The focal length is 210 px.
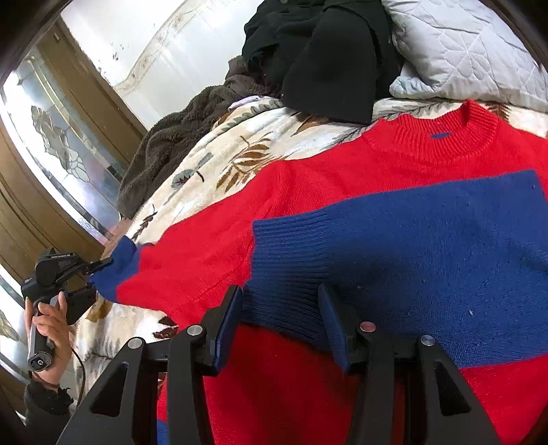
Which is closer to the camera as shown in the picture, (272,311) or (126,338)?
(272,311)

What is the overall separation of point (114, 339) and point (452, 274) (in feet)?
1.07

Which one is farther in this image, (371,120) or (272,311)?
(371,120)

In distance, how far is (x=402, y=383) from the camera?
57mm

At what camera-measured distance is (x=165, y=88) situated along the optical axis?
2.305ft

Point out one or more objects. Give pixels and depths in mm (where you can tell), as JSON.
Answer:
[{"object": "rumpled grey-brown plush throw", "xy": [171, 137], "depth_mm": 482}, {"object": "pale quilted pillow", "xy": [473, 51]}]

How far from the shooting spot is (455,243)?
0.08 metres

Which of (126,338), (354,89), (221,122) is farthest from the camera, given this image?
(221,122)

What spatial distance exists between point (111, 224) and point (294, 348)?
3.264 ft

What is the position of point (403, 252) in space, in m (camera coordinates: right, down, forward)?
(0.064, 0.009, 0.093)

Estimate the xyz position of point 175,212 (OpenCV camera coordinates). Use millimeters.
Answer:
(-171, -37, 325)

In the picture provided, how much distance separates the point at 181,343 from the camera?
0.06 meters

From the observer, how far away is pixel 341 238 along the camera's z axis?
113mm

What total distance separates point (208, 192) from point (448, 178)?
0.27 metres

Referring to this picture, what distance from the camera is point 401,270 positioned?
9.0 centimetres

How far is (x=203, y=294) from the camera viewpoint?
139mm

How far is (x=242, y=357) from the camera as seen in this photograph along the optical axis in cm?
9.9

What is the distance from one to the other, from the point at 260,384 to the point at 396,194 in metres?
0.13
